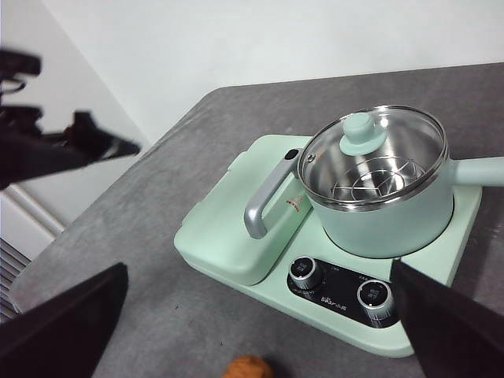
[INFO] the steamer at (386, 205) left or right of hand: right
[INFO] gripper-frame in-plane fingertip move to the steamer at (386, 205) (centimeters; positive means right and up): 12, -7
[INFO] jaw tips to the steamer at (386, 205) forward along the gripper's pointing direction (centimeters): 20
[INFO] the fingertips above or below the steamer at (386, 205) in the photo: below
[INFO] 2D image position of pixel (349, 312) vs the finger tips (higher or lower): lower
